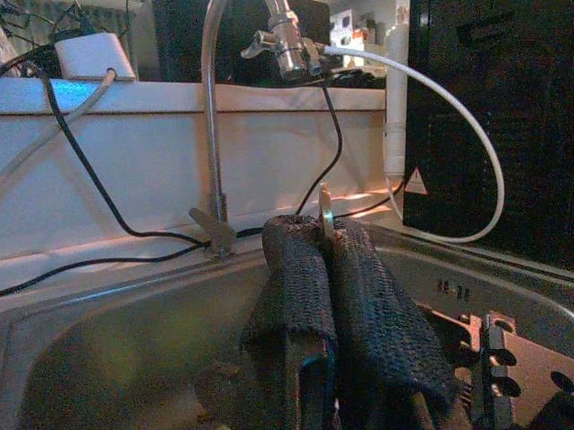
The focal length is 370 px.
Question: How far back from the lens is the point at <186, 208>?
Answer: 0.538 metres.

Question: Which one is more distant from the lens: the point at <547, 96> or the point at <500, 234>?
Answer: The point at <500, 234>.

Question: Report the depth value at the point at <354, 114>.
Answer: 0.690 metres.

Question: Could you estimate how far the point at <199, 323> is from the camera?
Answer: 0.476 metres.

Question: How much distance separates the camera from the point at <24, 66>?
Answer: 0.410 metres.

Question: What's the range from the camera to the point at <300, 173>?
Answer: 0.646 metres.

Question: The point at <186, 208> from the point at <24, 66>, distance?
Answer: 0.249 metres.

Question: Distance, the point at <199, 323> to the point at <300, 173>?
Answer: 0.306 metres.

